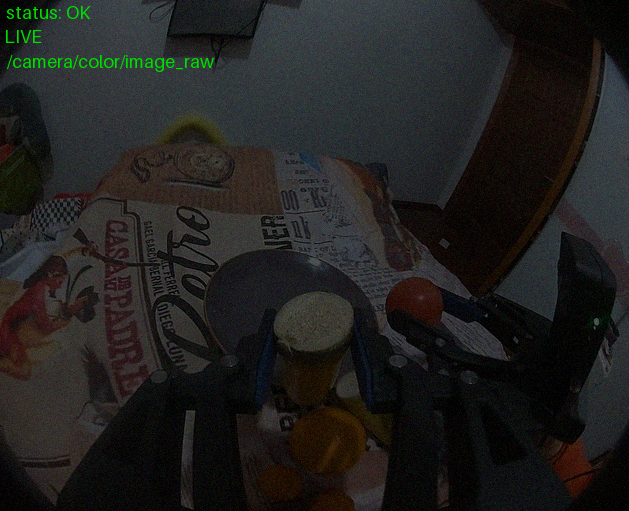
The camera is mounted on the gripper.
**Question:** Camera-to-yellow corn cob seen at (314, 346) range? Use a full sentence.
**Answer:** Seen from the camera, the yellow corn cob seen at (314, 346) lies at a depth of 9.4 cm.

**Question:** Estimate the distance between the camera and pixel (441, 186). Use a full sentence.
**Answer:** The distance from the camera to pixel (441, 186) is 195.0 cm.

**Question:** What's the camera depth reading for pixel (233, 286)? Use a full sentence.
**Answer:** The distance between the lens and pixel (233, 286) is 25.7 cm.

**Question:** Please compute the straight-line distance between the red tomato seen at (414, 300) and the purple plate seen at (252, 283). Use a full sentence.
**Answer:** The actual distance between the red tomato seen at (414, 300) and the purple plate seen at (252, 283) is close to 18.2 cm.

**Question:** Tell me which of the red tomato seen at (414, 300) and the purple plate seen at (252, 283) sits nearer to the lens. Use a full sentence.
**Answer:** Of the red tomato seen at (414, 300) and the purple plate seen at (252, 283), the one in front from the camera's view is the red tomato.

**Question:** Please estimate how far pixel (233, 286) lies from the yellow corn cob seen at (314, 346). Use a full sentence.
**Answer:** The direct distance between pixel (233, 286) and the yellow corn cob seen at (314, 346) works out to 18.6 cm.

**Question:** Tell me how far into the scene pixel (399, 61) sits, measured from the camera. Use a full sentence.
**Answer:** By my estimate, pixel (399, 61) is 102.1 cm from the camera.

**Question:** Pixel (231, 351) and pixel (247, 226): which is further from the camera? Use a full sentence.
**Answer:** As for pixel (231, 351) and pixel (247, 226), the farther away is pixel (247, 226).

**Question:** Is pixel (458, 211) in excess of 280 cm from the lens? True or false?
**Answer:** False.

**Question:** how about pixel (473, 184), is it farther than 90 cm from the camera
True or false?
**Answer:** True.

